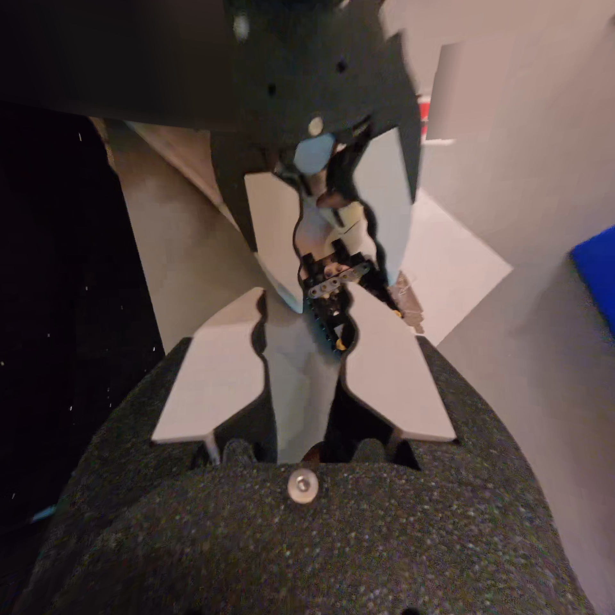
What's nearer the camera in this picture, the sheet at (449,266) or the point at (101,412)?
The sheet at (449,266)
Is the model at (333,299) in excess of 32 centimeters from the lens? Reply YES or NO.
NO
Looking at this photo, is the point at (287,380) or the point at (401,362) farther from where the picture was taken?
The point at (287,380)
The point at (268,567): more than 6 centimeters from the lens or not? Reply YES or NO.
NO
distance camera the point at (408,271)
Approximately 19.4 centimeters
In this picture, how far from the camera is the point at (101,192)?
Approximately 21.8 centimeters
